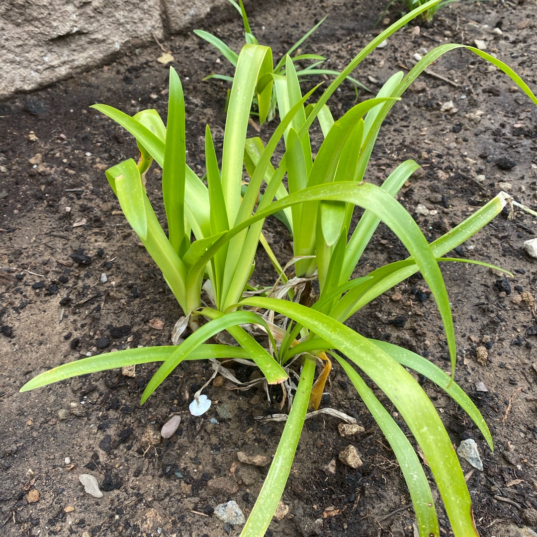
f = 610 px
* **object length the small twig near column 510, row 404:** 4.1 cm
* **the grey stone near column 229, row 513 depth:** 60.1 cm
* **required jaw opening for the grey stone near column 229, row 513:** 2.4 cm
